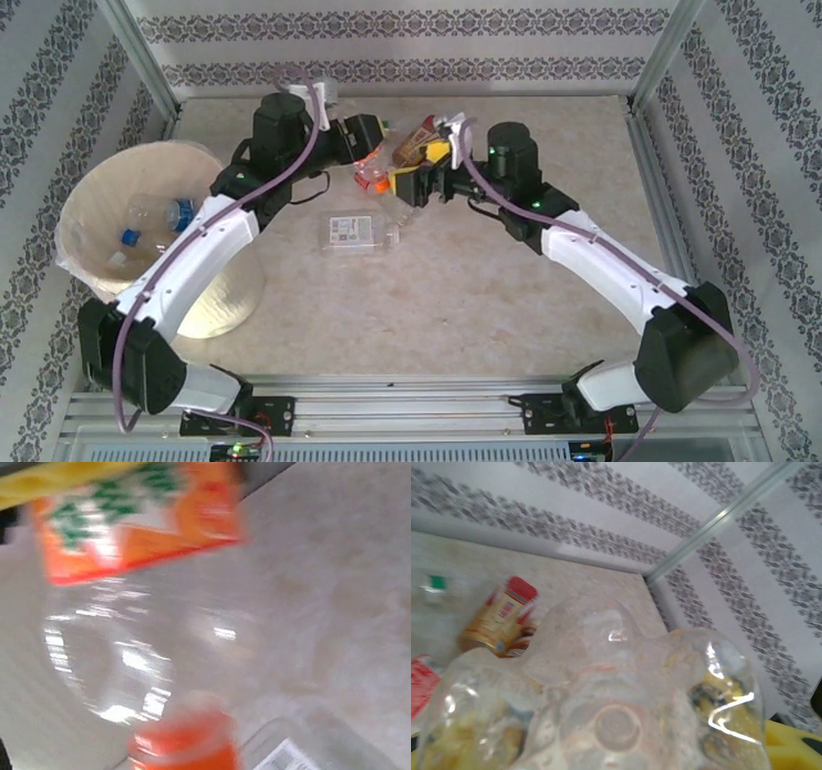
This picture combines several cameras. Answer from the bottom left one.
Q1. how far is the held bottle at (130,631) in front of gripper along the direction its pointing
Reply in plain English.
A1. That'd be 0.036 m.

Q2. Quick one: lateral offset from the jaws to the held bottle at (130,631)? Reply in plain English.
A2. 0.030 m to the left, more or less.

Q3. State the up/down offset of the held bottle at (130,631) from the gripper's pointing line in the gripper frame. Reply in plain English.
A3. Around 0.006 m up, I think.

